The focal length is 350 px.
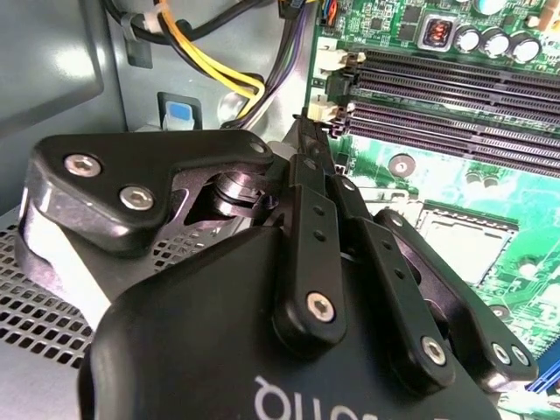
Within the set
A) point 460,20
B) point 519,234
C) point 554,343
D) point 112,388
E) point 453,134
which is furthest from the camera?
point 554,343

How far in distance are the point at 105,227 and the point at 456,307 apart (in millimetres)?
96

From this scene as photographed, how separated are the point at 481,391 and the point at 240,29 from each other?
0.160 meters

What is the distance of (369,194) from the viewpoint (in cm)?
17.3

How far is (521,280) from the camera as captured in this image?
0.577 feet

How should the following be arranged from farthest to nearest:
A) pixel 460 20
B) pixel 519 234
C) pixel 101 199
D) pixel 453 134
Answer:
pixel 519 234 → pixel 453 134 → pixel 460 20 → pixel 101 199

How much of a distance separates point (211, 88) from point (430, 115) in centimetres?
10.6

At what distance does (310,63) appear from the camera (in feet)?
0.483

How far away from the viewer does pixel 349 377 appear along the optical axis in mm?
66

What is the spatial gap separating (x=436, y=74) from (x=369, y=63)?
2.5cm

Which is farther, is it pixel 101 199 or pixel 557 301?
pixel 557 301

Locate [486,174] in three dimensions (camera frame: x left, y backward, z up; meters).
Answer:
(-0.092, -0.152, 0.015)

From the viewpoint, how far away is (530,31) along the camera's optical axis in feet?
0.380

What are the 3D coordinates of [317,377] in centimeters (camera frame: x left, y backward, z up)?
(-0.7, -6.3, -3.1)

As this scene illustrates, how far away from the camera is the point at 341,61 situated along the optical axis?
0.128 meters

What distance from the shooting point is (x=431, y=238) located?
17.1cm

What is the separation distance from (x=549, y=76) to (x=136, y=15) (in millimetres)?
176

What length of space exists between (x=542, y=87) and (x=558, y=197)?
0.052 metres

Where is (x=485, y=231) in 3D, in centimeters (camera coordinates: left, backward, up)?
(-9.7, -16.2, -1.1)

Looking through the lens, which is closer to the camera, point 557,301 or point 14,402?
point 14,402

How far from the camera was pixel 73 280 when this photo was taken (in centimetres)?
7.0

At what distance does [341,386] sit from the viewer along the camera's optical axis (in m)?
0.063
